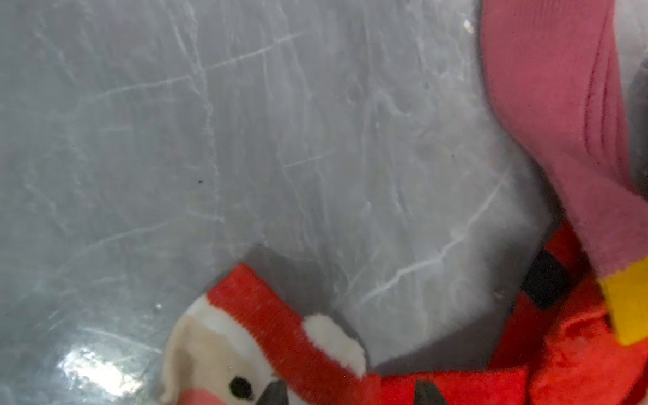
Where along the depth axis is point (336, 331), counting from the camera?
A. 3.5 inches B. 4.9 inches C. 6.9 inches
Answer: B
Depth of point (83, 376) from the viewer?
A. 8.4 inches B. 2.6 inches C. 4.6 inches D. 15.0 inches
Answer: C
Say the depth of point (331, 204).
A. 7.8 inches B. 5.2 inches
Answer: B
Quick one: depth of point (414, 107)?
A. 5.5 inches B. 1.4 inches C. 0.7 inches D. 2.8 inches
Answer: A
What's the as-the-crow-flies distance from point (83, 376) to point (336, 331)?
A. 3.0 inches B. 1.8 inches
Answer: A
